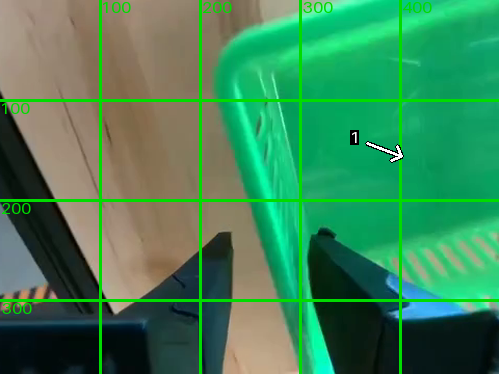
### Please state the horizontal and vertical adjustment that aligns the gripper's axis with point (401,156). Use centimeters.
right by 5.3 and up by 2.1

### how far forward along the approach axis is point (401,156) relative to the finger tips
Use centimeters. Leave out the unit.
3.4

